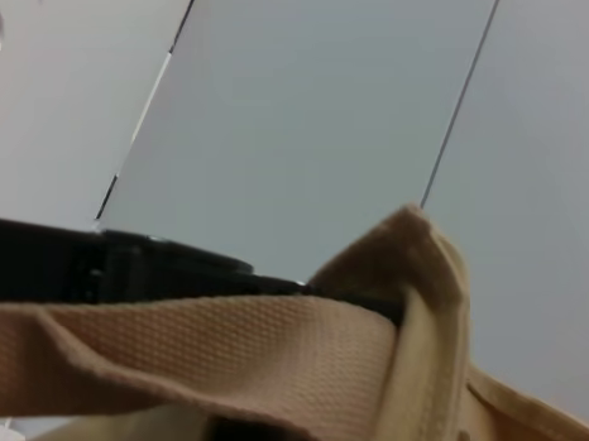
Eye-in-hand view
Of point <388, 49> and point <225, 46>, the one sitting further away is point <225, 46>.
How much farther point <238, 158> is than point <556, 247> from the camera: 24.0 cm.
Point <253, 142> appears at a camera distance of 79.3 cm.
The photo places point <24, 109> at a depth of 81.0 cm.
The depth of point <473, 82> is 64.7 cm.
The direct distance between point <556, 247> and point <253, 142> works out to 34.6 cm.
